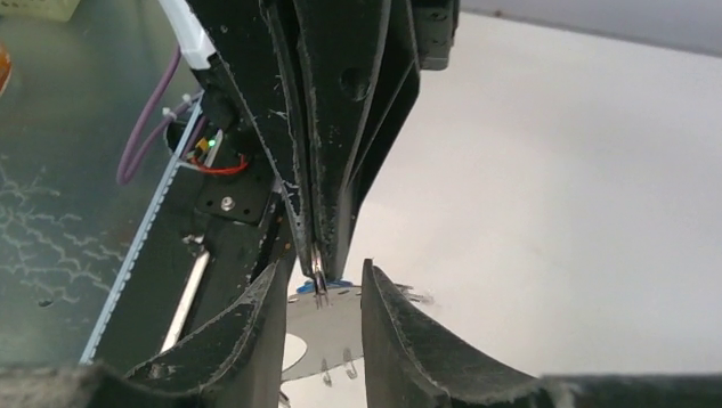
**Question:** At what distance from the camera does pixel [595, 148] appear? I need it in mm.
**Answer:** Roughly 553 millimeters from the viewpoint.

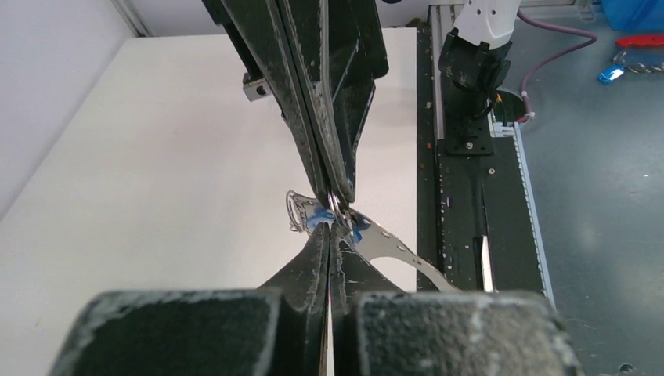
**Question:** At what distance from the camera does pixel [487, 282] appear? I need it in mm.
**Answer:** Roughly 424 millimeters from the viewpoint.

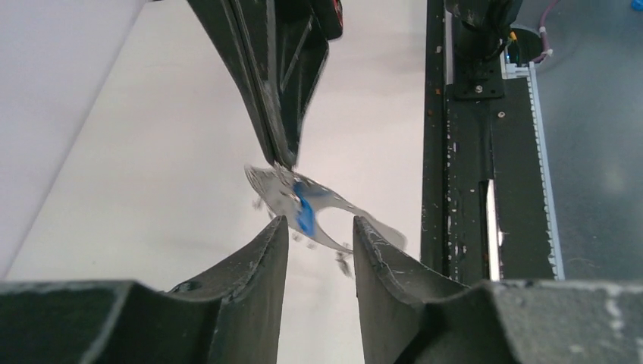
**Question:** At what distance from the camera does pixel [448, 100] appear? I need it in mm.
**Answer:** Roughly 511 millimeters from the viewpoint.

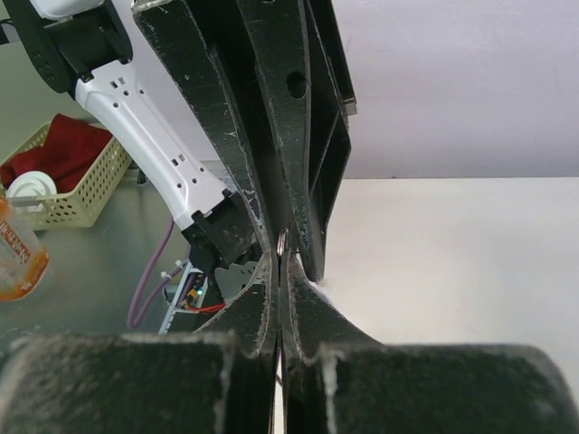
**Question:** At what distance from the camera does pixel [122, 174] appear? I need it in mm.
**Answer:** Roughly 786 millimeters from the viewpoint.

